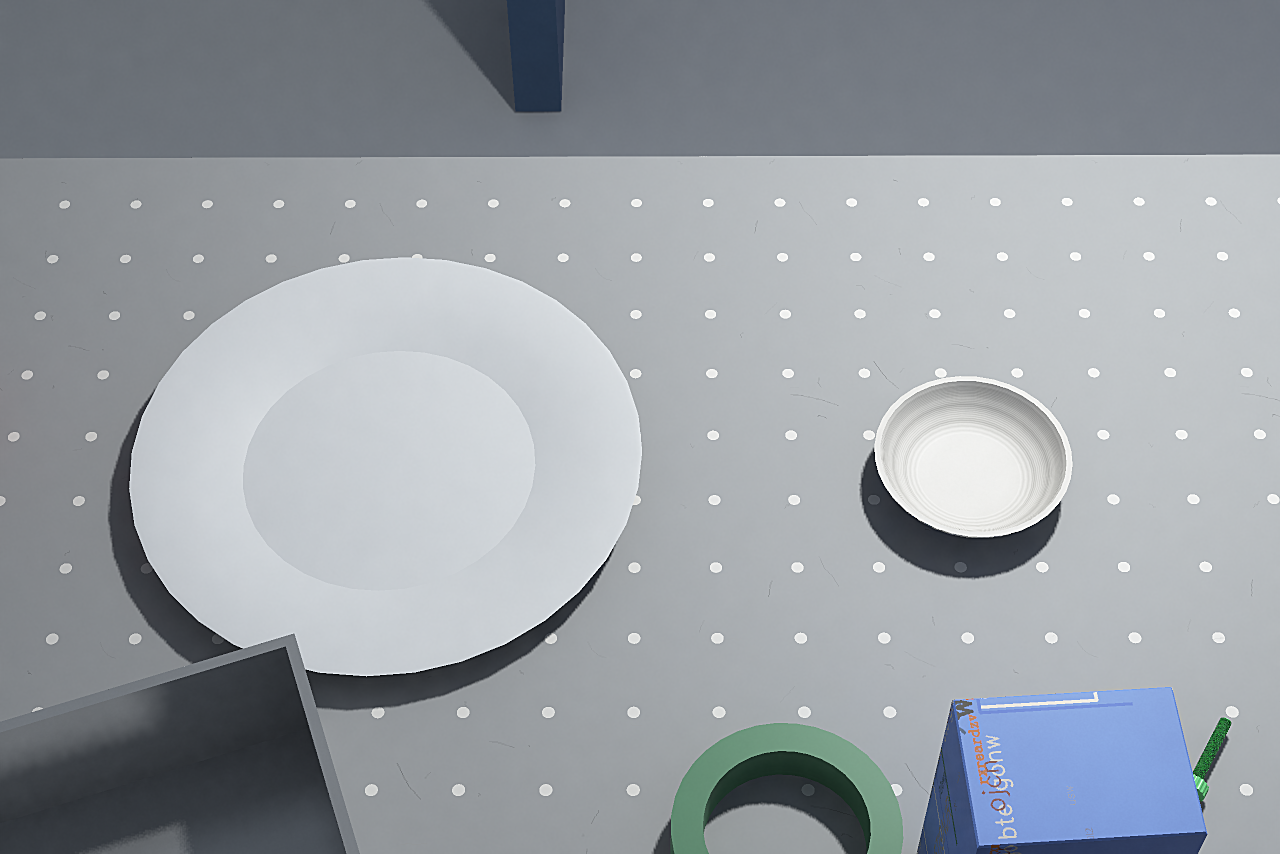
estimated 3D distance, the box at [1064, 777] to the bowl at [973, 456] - 29.2 centimeters
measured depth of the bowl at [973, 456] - 109.7 centimeters
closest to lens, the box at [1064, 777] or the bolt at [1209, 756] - the box
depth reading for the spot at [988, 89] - 240.2 centimeters
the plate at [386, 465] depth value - 109.7 centimeters
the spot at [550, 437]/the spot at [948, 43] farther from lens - the spot at [948, 43]
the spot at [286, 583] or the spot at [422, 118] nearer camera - the spot at [286, 583]
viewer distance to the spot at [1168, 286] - 116.9 centimeters
